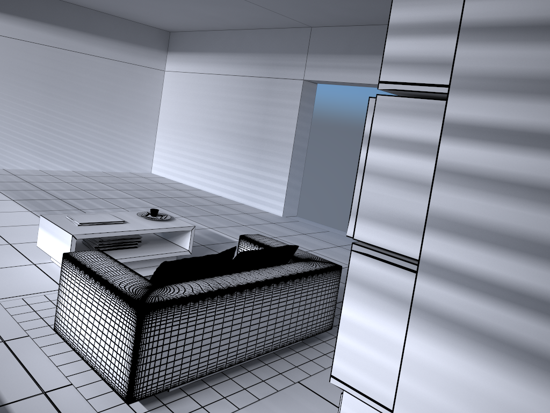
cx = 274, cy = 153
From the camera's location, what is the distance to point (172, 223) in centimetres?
454

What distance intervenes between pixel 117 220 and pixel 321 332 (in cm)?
207

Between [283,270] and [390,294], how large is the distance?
6.17 feet

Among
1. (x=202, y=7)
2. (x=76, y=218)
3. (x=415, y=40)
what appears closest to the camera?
(x=415, y=40)

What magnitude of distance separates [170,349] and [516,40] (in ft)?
6.97

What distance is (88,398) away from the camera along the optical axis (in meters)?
2.35

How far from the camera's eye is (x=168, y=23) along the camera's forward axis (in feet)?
30.0

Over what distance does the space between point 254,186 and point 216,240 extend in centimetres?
254

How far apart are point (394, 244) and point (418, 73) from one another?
448 mm

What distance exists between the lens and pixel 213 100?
8.99 meters

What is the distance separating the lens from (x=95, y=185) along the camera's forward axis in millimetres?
7939

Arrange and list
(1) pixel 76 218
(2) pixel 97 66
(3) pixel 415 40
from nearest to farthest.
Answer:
1. (3) pixel 415 40
2. (1) pixel 76 218
3. (2) pixel 97 66

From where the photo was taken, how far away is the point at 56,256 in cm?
386

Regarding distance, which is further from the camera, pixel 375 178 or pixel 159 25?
pixel 159 25

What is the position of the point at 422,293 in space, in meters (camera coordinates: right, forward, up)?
(0.31, 0.99, -0.29)

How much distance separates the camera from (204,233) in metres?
5.89

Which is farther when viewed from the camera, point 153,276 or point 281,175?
point 281,175

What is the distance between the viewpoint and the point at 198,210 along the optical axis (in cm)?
718

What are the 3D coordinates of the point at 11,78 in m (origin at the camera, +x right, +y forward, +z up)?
(-4.47, 8.02, 1.27)

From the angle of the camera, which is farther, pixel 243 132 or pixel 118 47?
pixel 118 47

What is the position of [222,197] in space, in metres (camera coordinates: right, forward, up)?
(-0.95, 8.60, -0.80)

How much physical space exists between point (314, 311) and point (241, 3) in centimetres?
470

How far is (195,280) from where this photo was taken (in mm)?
2648
